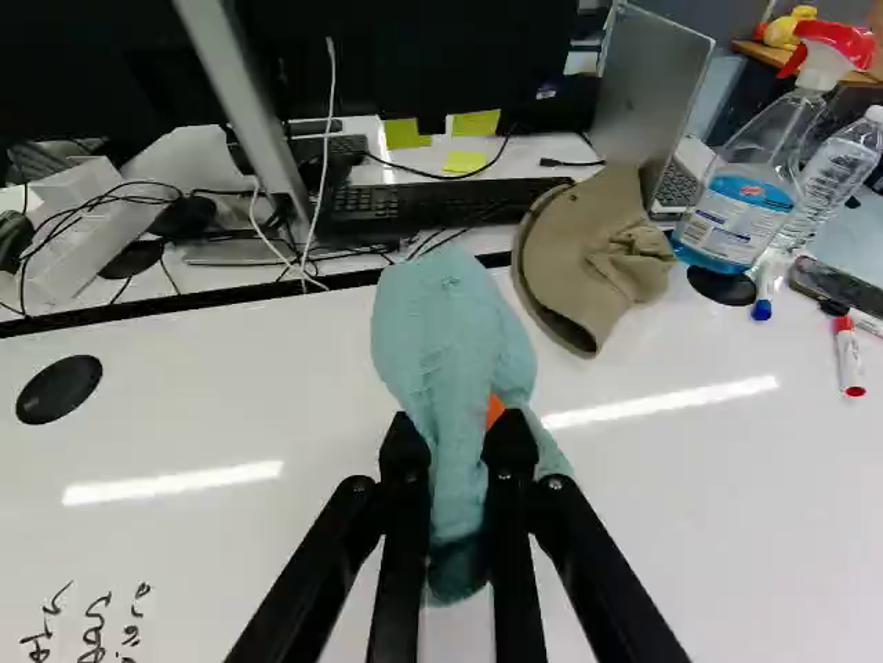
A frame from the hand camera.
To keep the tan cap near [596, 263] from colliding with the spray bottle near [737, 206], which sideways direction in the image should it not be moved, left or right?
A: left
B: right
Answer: B: right
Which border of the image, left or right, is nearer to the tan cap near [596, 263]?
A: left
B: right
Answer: B: right
